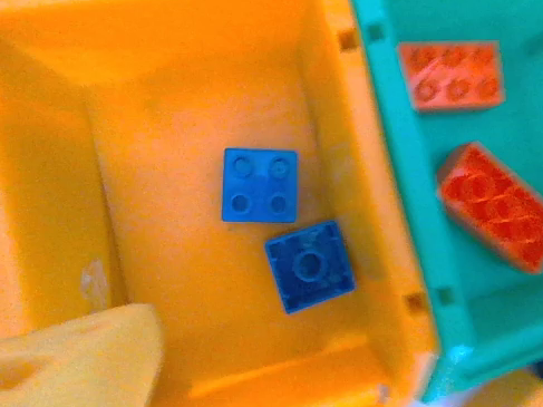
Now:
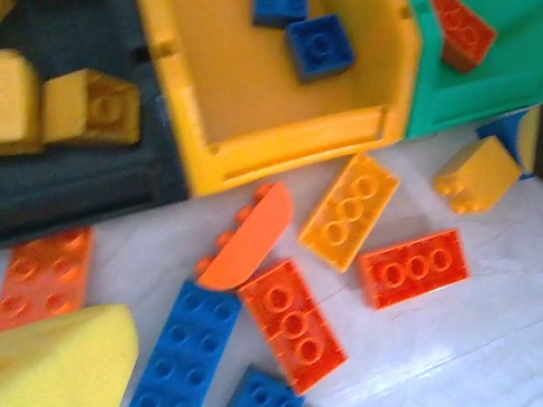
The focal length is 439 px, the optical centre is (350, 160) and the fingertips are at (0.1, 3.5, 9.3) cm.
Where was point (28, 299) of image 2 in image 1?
out of view
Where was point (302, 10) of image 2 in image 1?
[288, 214]
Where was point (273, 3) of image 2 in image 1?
[246, 213]
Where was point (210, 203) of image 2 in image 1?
out of view
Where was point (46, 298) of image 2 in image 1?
out of view
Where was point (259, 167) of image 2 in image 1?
out of view
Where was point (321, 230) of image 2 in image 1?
out of view
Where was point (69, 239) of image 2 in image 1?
out of view
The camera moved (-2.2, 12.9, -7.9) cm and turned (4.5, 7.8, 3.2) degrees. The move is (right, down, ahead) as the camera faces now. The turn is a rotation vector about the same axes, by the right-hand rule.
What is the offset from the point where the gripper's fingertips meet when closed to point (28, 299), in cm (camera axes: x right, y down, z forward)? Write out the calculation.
Same point in image 1: out of view, so can't triangulate
Depth: about 19.1 cm
Right of the camera: about -14.2 cm
Down from the camera: about 6.1 cm
From the fingertips = (right, down, depth) - fingertips = (-14.2, 6.1, 19.1) - (0.1, 3.5, 9.3) = (-14.3, 2.6, 9.8) cm
Between the fingers? no
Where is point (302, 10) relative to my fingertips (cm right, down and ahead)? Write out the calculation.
Same point in image 1: (288, 214)
Lens distortion: small
Without the rotation = (288, 214) rotated by (-4.5, -7.8, -3.2) degrees = (228, 257)
Shift in y = 257 - 10 = 247 px
Pixels from centre = 257 - 160 = 97 px
Depth = (focal length * move down - pixels from centre * move ahead) / shift = (439 * 12.9 - 97 * (-7.9)) / 247 = (5663.1 - (-766.3)) / 247 = 6429.4 / 247 = 26.0 cm
Right of the camera = (x - centre x) * depth / focal length = (302 - 350) * 26.0 / 439 = -2.8 cm
Down from the camera = (y - centre y) * depth / focal length = (10 - 160) * 26.0 / 439 = -8.9 cm
From the fingertips = (right, down, depth) - fingertips = (-2.8, -8.9, 26.0) - (0.1, 3.5, 9.3) = (-2.9, -12.4, 16.7) cm
Between the fingers? no
